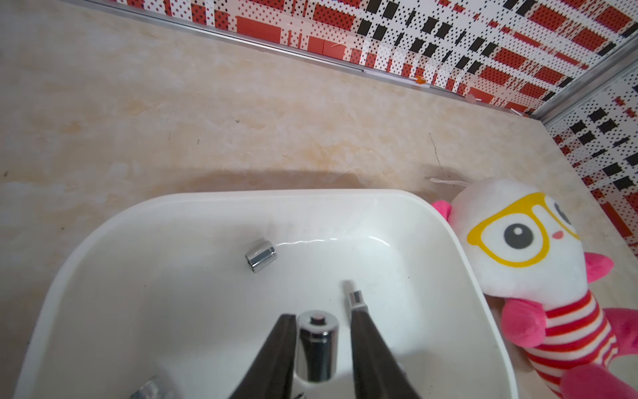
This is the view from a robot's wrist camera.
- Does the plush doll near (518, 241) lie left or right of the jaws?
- right
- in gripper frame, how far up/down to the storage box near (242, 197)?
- 23 millimeters up
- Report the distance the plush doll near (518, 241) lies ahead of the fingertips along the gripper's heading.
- approximately 93 millimeters
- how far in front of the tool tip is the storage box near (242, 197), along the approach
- approximately 65 millimeters
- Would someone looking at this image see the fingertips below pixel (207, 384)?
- no
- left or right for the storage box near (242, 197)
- left
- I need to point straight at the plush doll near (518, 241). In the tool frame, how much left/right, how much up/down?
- 169 millimeters right, 31 millimeters down
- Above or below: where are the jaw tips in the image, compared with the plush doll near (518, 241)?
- below
